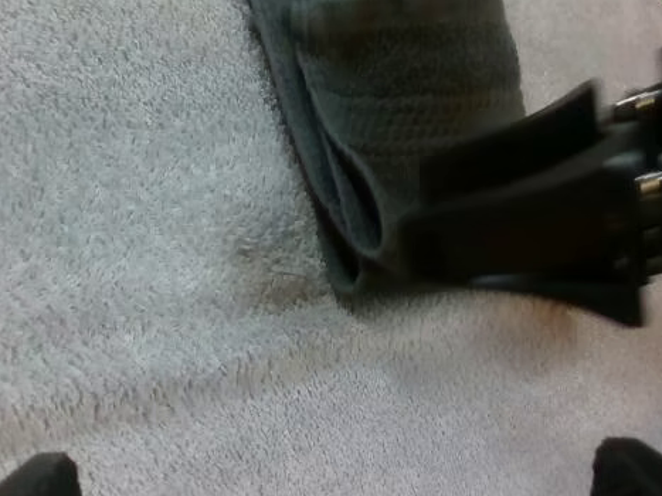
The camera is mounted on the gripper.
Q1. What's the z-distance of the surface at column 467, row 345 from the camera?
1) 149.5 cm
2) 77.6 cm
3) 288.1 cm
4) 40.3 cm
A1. 4

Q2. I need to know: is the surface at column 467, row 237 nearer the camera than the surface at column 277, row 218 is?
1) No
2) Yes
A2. 2

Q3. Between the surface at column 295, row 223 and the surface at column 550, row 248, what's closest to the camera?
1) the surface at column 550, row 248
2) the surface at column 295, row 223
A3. 1

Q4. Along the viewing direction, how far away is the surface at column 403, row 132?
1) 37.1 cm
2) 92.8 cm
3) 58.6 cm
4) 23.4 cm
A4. 1

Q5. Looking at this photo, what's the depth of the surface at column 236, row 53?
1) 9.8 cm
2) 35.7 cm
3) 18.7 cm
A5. 2

